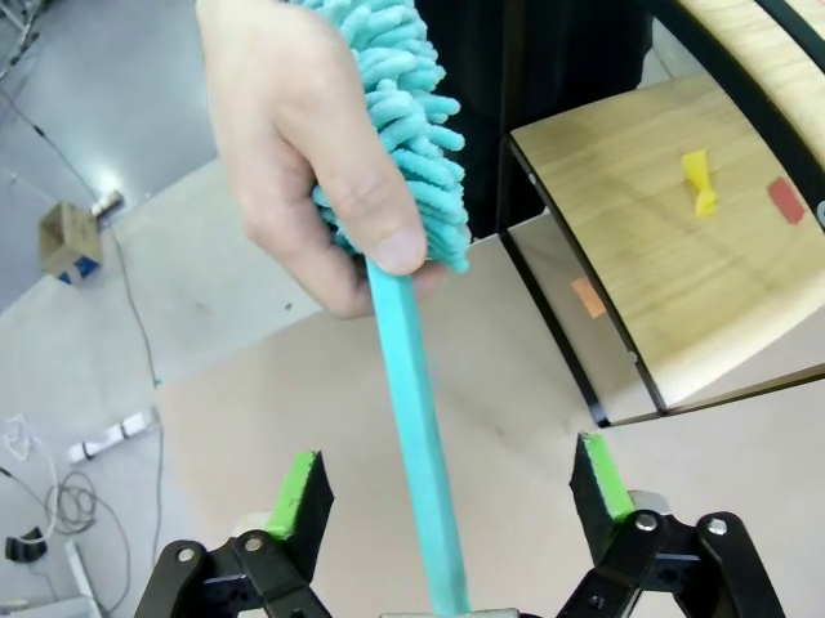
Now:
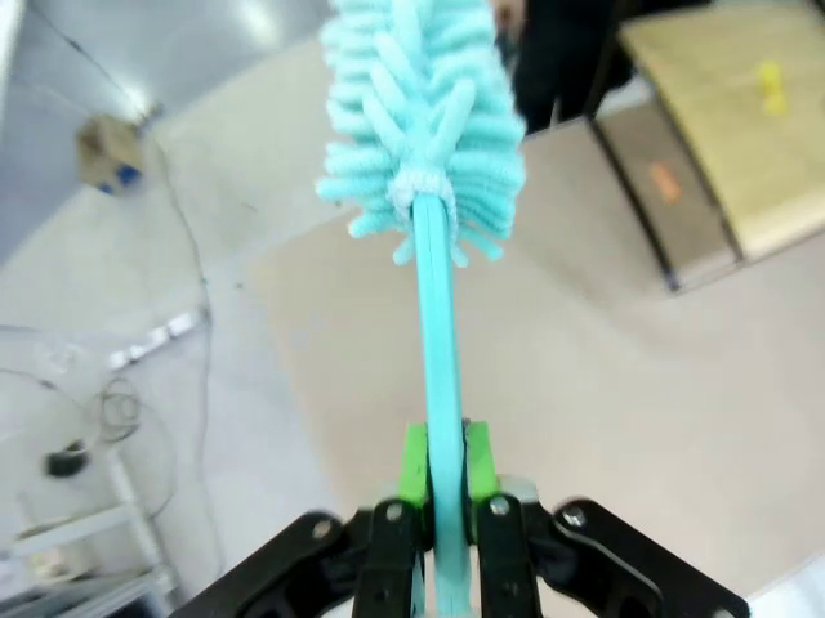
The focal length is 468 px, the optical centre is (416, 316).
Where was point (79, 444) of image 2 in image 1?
[37, 533]
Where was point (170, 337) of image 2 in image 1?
[124, 436]
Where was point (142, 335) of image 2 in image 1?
[97, 432]
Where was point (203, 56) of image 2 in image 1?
[161, 149]
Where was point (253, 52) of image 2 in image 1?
[214, 149]
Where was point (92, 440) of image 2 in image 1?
[49, 531]
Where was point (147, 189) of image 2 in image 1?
[105, 282]
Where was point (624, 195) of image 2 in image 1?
[539, 317]
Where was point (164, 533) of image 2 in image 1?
out of view
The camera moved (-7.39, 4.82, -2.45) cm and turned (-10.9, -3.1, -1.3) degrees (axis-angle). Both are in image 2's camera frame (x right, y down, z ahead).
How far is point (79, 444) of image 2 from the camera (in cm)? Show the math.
Same point in image 1: (37, 533)
Lens distortion: too large to triangulate
Depth ≈ 157.5 cm
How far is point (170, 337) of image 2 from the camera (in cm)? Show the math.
Same point in image 1: (124, 436)
Lens distortion: too large to triangulate
Depth ≈ 151.3 cm
